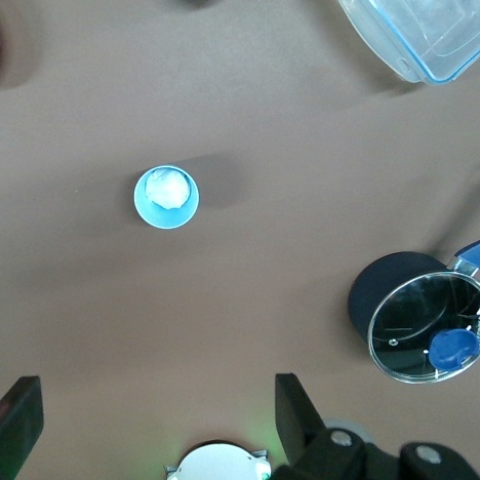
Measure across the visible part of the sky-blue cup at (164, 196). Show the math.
Real size ~ 8.5 cm
Opposite edges: (134, 196), (198, 196)
Size in the image = 198 - 134 = 64 px
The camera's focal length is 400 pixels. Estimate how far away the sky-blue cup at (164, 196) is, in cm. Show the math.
Distance from the camera = focal length * real size / size in the image = 400 * 8.5 / 64 = 53.1 cm
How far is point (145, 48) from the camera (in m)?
0.495
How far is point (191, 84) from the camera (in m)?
0.509
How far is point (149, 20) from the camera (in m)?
0.484
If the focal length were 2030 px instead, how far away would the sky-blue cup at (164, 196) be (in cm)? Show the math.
Distance from the camera = focal length * real size / size in the image = 2030 * 8.5 / 64 = 269.6 cm
